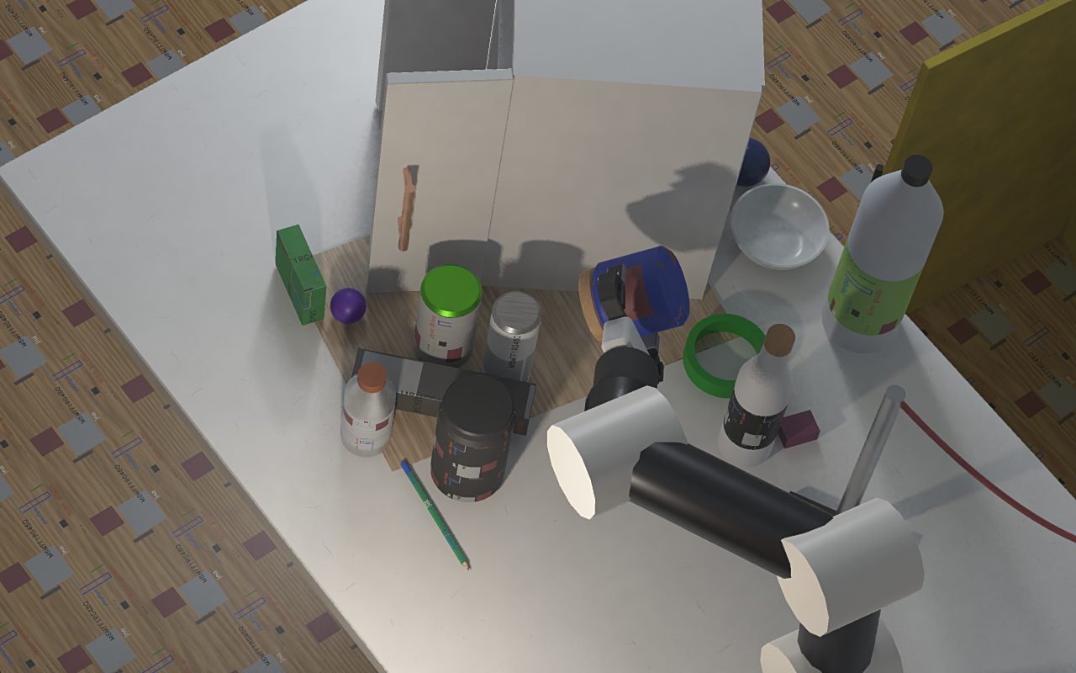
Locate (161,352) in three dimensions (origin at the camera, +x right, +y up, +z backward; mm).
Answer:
(-410, -17, -3214)

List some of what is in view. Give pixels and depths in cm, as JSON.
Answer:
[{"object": "pencil", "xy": [435, 514], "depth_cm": 313.7}]

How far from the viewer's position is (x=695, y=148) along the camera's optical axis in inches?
120.37

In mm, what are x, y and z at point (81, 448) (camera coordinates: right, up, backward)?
(-647, -159, -4175)

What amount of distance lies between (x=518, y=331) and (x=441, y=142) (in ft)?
0.74

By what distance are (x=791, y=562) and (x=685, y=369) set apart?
0.52 metres

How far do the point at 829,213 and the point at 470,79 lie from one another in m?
1.65

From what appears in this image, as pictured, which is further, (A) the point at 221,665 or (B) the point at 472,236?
(A) the point at 221,665

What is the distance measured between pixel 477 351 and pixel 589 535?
0.25 m

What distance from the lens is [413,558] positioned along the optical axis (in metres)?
3.12

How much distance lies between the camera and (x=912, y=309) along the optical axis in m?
4.42

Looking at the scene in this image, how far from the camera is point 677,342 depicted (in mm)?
3283

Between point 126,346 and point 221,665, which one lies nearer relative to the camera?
point 126,346

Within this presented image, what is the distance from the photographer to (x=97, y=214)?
3.29 meters

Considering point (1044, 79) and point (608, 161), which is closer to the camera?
point (608, 161)

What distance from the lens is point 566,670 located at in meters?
3.07

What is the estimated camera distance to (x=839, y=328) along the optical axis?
3.28 metres

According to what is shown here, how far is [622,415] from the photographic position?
285.0 centimetres
